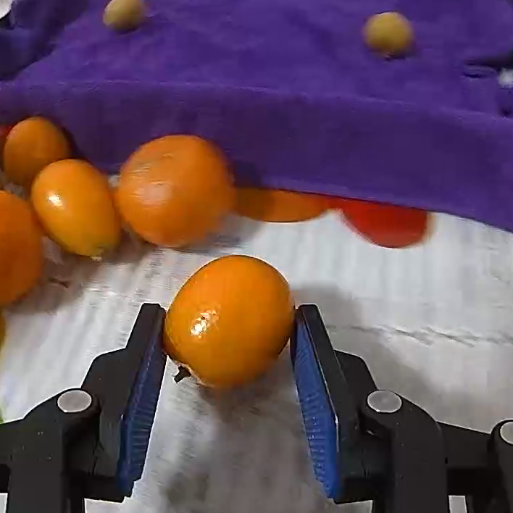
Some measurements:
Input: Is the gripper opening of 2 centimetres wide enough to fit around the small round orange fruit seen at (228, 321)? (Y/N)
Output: N
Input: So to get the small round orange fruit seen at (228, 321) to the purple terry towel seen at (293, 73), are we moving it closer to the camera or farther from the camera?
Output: farther
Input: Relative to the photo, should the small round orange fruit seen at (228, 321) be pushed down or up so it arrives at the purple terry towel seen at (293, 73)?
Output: up
